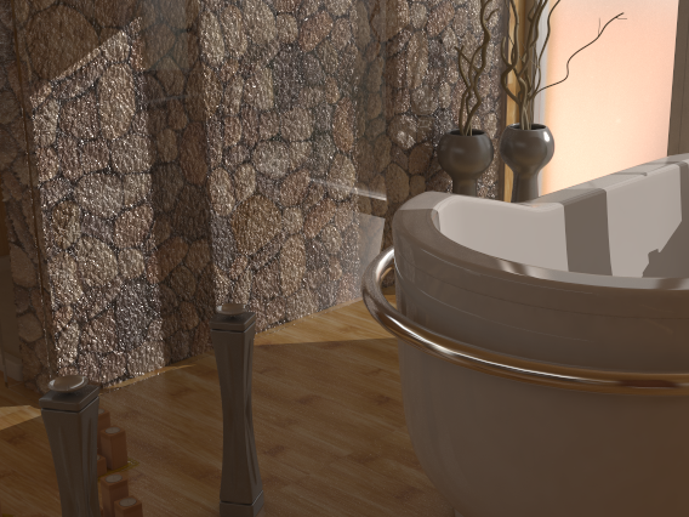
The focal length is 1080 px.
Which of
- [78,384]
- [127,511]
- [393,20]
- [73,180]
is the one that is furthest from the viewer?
[393,20]

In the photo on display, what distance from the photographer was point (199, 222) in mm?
3139

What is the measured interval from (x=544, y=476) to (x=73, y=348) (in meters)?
1.51

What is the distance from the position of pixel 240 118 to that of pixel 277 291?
22.8 inches

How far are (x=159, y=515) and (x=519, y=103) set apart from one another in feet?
6.78

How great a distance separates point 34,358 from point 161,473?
0.57 meters

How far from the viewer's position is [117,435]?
2.59 meters

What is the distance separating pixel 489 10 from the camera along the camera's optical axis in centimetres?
390

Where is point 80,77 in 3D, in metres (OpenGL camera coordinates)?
(-0.67, 0.46, -2.77)

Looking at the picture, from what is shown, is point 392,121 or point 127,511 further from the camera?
point 392,121

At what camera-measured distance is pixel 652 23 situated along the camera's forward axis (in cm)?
375

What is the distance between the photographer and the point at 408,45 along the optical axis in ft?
11.9

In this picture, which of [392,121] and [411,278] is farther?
[392,121]

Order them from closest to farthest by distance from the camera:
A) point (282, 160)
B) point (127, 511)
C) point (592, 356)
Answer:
point (592, 356) < point (127, 511) < point (282, 160)

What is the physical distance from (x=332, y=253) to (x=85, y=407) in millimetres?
1728

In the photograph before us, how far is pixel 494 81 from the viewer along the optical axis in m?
4.01

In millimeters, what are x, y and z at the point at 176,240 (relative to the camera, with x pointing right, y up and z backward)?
(-476, 50, -3092)

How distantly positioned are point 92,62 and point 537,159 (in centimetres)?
167

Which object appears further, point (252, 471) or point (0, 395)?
point (0, 395)

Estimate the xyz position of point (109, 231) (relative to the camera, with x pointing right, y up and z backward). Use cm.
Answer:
(-63, 7, -292)

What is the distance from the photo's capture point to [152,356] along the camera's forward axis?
3.11 m

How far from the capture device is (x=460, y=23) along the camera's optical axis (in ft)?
12.5

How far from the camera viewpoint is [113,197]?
291cm
